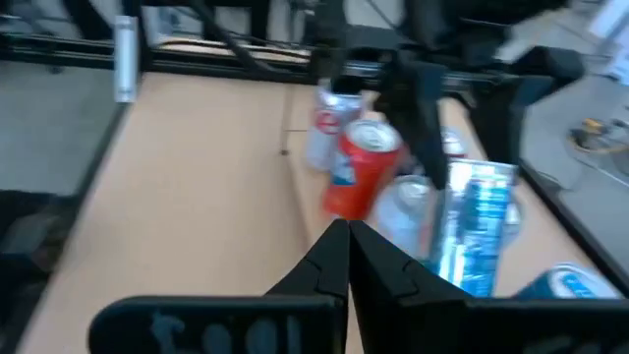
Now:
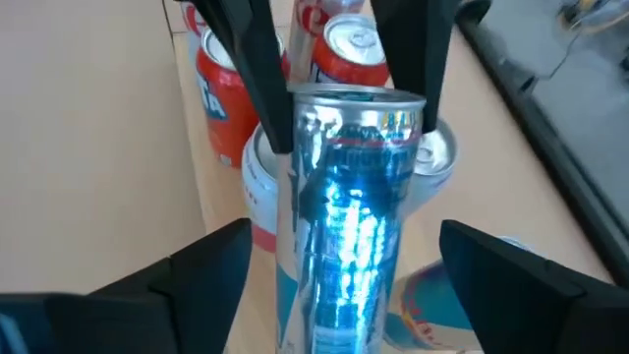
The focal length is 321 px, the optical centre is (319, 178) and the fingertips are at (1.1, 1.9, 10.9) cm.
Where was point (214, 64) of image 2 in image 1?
[355, 147]
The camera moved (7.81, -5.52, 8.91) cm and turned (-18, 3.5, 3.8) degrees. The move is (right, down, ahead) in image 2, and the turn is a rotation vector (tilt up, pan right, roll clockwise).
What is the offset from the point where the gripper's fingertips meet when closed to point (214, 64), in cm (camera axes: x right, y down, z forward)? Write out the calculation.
Same point in image 1: (355, 147)
Lens distortion: small
Without the rotation = (355, 147) rotated by (18, -3.5, -3.8) degrees = (331, 37)
Shift in x = 331 - 214 = 117 px
Pixels from centre = 331 - 319 = 12 px
Depth = (focal length × move right - pixels from centre × move ahead) / shift = (321 × 7.81 - 12 × 8.91) / 117 = (2507.01 - 106.92) / 117 = 2400.09 / 117 = 20.5 cm
Right of the camera = (x - centre x) × depth / focal length = (214 - 319) × 20.5 / 321 = -6.7 cm
Down from the camera = (y - centre y) × depth / focal length = (64 - 178) × 20.5 / 321 = -7.3 cm
From the fingertips = (right, down, depth) - fingertips = (-6.7, -7.3, 20.5) - (1.1, 1.9, 10.9) = (-7.8, -9.2, 9.6) cm
Between the fingers? no
